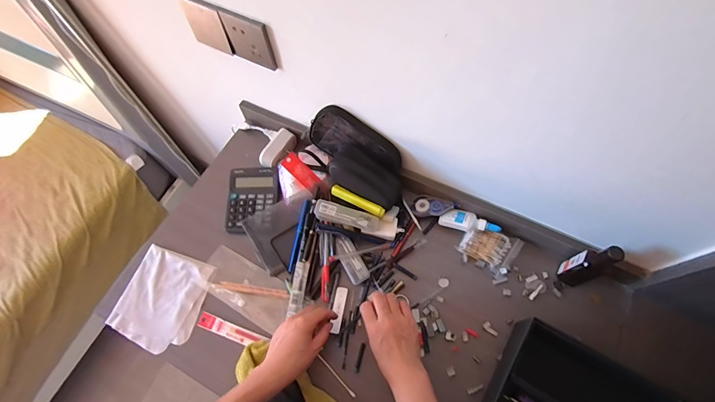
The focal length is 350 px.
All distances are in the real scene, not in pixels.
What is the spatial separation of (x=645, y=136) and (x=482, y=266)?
313mm

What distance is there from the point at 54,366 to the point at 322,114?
4.094 ft

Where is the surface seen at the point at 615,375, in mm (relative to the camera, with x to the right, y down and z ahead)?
(385, 261, 516)

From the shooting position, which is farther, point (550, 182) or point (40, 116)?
point (40, 116)

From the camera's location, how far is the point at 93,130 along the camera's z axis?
1231mm

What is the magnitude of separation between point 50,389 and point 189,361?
0.580 m

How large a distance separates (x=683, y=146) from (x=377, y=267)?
1.573 feet

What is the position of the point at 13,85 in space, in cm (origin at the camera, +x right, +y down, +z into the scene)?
(-134.6, -45.0, 135.0)

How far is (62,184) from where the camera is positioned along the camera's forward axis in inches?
43.01

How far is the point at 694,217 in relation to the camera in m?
0.472

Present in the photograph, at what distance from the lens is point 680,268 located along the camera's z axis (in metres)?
0.518

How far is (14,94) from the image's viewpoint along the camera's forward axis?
136.8cm

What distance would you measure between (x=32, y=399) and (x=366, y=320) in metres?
1.252

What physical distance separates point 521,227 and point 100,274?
1307 mm

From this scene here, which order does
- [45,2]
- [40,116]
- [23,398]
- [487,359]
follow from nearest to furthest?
[487,359] < [45,2] < [23,398] < [40,116]

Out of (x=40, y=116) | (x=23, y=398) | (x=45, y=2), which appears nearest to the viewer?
(x=45, y=2)

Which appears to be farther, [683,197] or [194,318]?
[194,318]

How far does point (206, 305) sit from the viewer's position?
0.630 metres

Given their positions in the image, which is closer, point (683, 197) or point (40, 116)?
point (683, 197)

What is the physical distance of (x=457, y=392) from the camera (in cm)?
55.3

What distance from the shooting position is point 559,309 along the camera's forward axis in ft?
1.979

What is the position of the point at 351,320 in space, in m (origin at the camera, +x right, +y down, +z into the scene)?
(-0.011, 0.210, 0.605)

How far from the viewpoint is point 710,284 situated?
1.626 feet
